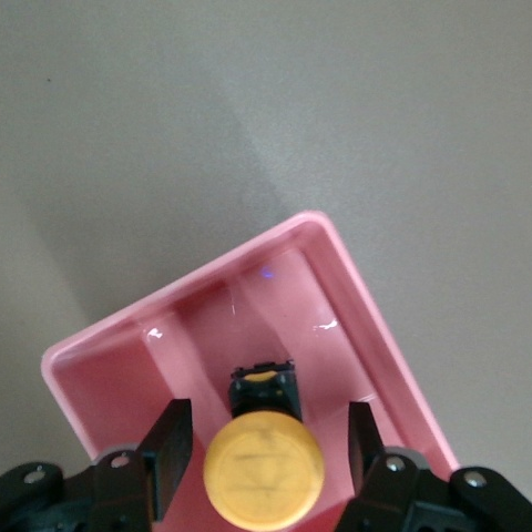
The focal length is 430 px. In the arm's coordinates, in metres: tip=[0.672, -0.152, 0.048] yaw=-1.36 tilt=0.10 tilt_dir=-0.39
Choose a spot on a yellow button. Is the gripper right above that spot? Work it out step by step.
Yellow button: at (265, 471)
Going straight down, the gripper lands at: (272, 423)
Error right in the picture ≈ -0.002 m
Error up in the picture ≈ -0.005 m
Picture right, in the arm's axes = (cos(yaw), sin(yaw)) = (cos(-1.36), sin(-1.36)) = (0.209, -0.978)
Picture up, in the arm's axes = (-sin(yaw), cos(yaw)) = (0.978, 0.209)
Move = error right × picture right + error up × picture up = -0.002 × (0.209, -0.978) + (-0.005) × (0.978, 0.209) = (-0.005, 0.001) m
New position = tip + move = (0.672, -0.152) + (-0.005, 0.001) = (0.667, -0.151) m
Length of the move = √((-0.005)² + 0.001²) = 0.005 m
Lined up (within 0.02 m)? 0.005 < 0.02, so yes
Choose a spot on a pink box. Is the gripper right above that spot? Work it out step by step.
Pink box: at (284, 296)
Going straight down, the gripper lands at: (272, 423)
Error right in the picture ≈ 0.006 m
Error up in the picture ≈ 0.044 m
Picture right, in the arm's axes = (cos(yaw), sin(yaw)) = (cos(-1.36), sin(-1.36)) = (0.209, -0.978)
Picture up, in the arm's axes = (-sin(yaw), cos(yaw)) = (0.978, 0.209)
Move = error right × picture right + error up × picture up = 0.006 × (0.209, -0.978) + 0.044 × (0.978, 0.209) = (0.044, 0.003) m
New position = tip + move = (0.672, -0.152) + (0.044, 0.003) = (0.716, -0.149) m
Length of the move = √(0.044² + 0.003²) = 0.044 m
Lined up (within 0.02 m)? 0.044 ≥ 0.02, so no
